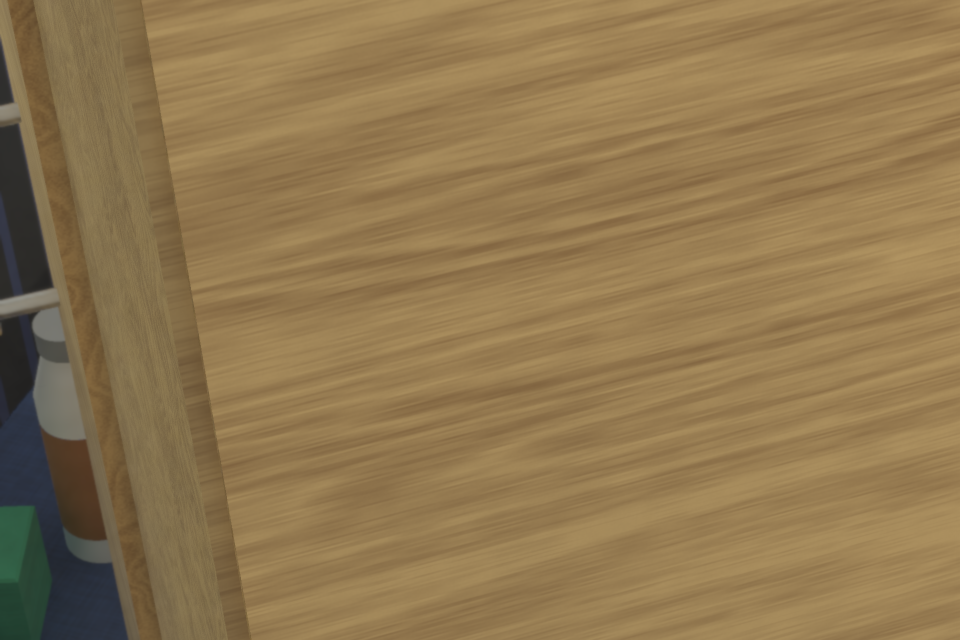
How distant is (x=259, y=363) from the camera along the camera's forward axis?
2.246 feet

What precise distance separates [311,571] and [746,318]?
0.135m

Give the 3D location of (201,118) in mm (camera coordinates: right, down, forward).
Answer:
(-65, -47, 636)

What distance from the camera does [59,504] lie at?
1321 millimetres

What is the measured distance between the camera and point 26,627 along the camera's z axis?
1269 millimetres

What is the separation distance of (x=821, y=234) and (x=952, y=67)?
56mm

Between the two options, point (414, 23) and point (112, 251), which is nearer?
point (414, 23)

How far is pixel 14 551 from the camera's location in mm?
1266

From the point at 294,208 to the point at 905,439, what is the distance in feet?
0.683

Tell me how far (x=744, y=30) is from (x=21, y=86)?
1.145 feet

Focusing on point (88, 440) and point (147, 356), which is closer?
point (147, 356)

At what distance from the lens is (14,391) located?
1.606 metres

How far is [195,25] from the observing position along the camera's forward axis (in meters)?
0.621

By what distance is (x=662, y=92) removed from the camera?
0.673m

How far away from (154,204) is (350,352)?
70 mm

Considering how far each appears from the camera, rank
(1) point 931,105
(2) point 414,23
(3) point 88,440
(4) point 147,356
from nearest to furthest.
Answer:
(2) point 414,23 → (1) point 931,105 → (4) point 147,356 → (3) point 88,440

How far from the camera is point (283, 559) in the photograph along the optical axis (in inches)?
28.58

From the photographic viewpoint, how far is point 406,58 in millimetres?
644

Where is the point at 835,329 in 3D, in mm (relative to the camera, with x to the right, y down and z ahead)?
(96, 3, 738)

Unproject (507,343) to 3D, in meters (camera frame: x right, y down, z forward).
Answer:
(0.007, 0.006, 0.705)

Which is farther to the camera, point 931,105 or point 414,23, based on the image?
point 931,105

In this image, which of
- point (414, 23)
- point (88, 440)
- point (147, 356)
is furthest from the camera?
point (88, 440)

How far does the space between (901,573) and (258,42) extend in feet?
0.931
